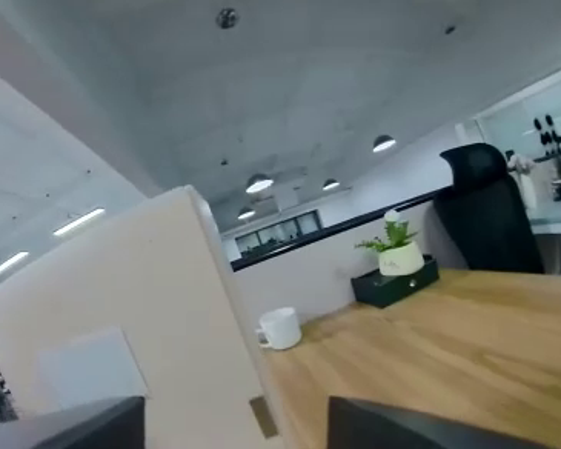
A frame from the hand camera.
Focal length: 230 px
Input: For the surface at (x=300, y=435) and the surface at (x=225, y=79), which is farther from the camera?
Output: the surface at (x=225, y=79)
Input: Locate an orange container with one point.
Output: No orange container in view, so I can't say.
